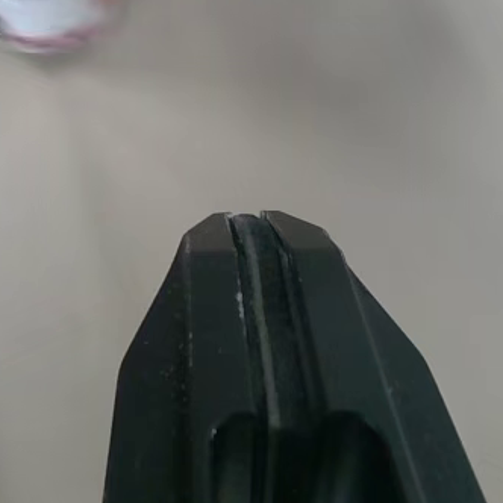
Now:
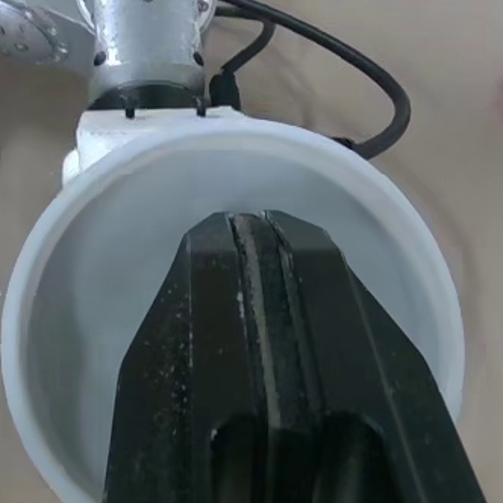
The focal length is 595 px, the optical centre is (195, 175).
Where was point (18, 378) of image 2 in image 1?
moved
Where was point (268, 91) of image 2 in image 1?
out of view
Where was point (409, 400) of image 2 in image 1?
on the gripper
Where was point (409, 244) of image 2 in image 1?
moved
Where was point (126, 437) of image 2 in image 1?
on the gripper
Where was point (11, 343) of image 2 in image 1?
moved
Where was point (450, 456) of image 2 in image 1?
on the gripper
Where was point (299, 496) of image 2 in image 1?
on the gripper
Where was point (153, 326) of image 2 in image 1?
on the gripper
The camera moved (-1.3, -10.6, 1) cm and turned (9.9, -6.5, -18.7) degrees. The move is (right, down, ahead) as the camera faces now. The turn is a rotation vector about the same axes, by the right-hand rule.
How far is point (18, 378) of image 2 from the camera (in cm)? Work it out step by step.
In image 1: it moved, so can't triangulate
Depth by eye ~ 8.6 cm
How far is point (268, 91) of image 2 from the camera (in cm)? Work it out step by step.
In image 1: out of view, so can't triangulate
Depth by eye ~ 29.2 cm
